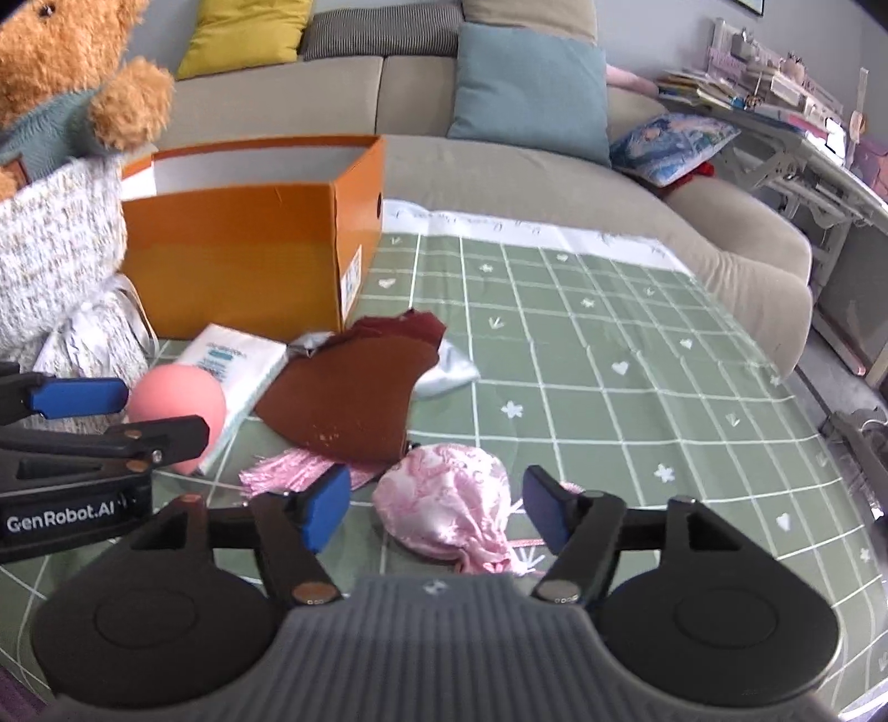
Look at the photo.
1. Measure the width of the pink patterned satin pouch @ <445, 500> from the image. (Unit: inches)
About 2.2 inches
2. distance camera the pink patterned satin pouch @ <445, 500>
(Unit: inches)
About 6.6 inches
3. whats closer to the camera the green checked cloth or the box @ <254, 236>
The box
